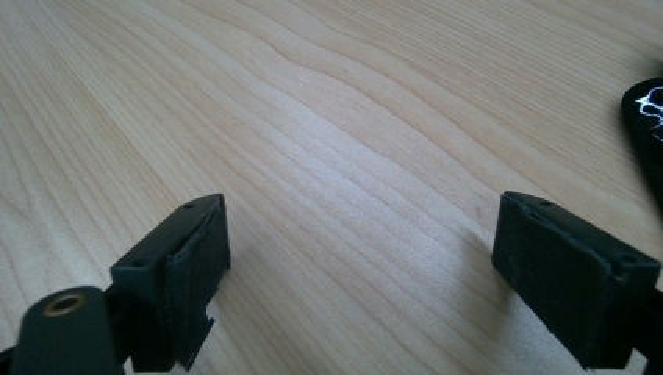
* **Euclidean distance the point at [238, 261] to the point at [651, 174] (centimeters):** 13.7
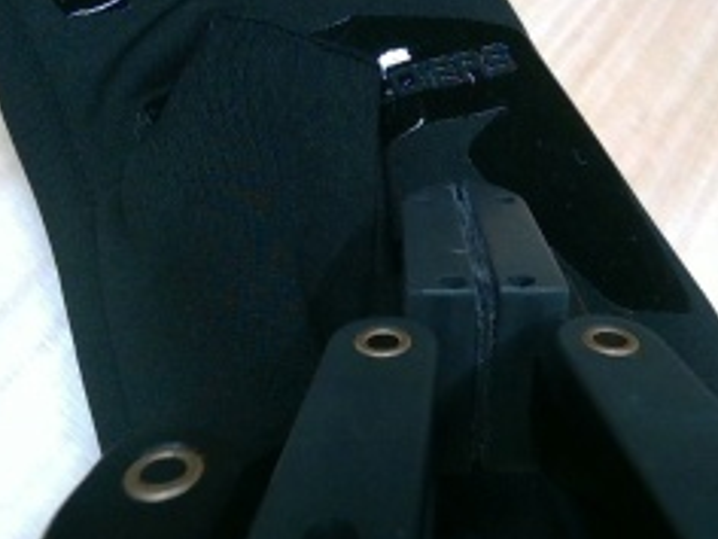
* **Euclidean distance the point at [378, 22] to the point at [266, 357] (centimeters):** 6.5
